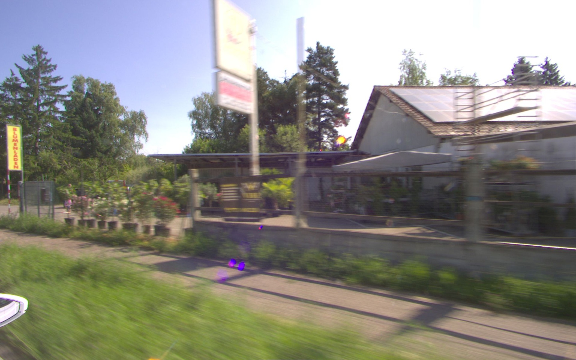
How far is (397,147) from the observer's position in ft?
63.3

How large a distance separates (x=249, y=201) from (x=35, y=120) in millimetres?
37642

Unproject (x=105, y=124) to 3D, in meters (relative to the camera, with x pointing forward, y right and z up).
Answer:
(46.53, -28.89, 9.31)

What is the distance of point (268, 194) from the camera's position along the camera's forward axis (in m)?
14.8

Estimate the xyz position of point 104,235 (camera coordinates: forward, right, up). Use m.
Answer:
(8.79, -5.48, -1.45)

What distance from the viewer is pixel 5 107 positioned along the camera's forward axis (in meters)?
31.6

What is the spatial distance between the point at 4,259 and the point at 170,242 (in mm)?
3126

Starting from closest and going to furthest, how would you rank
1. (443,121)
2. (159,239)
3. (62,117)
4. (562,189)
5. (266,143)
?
(159,239) < (562,189) < (443,121) < (266,143) < (62,117)

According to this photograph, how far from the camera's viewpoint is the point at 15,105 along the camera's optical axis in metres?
35.4

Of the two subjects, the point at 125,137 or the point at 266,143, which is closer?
the point at 266,143

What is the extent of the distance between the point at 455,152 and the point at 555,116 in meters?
7.41

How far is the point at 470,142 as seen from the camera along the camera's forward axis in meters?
11.3

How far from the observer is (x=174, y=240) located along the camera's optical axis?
8101 millimetres

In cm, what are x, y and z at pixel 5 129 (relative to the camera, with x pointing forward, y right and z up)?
(3384, -3251, 615)

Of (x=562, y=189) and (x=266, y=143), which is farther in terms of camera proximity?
(x=266, y=143)

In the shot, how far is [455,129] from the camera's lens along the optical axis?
47.5 ft

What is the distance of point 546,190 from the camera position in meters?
9.12

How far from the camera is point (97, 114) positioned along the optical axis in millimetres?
45392

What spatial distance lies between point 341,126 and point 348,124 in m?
3.45

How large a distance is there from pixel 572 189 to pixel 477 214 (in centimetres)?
609

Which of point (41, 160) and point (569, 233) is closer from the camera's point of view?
point (569, 233)

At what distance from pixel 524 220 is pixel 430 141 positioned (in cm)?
652

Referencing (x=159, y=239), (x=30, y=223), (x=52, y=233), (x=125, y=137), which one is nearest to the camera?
(x=159, y=239)
